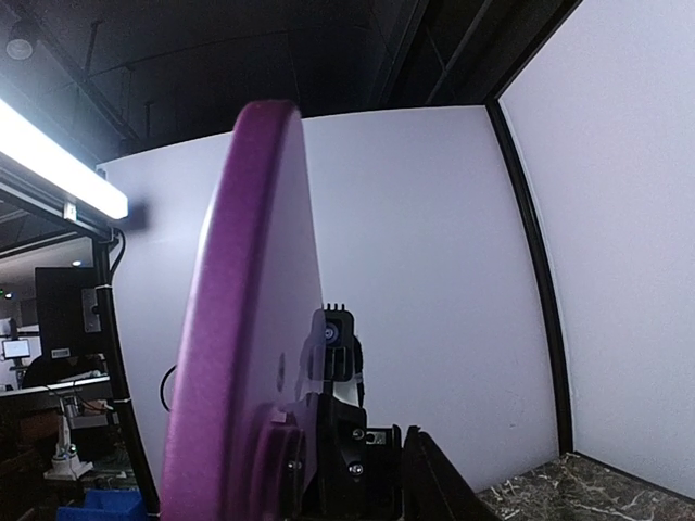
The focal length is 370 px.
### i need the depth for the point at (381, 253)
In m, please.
Close to 0.810 metres.

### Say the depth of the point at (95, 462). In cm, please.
Around 110.3 centimetres.

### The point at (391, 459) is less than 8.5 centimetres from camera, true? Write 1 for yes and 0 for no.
0

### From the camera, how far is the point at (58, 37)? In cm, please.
Maybe 208.4 centimetres.

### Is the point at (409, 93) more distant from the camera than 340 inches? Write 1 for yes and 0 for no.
0

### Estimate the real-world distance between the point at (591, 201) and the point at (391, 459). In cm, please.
About 70.0 centimetres, straight-line.

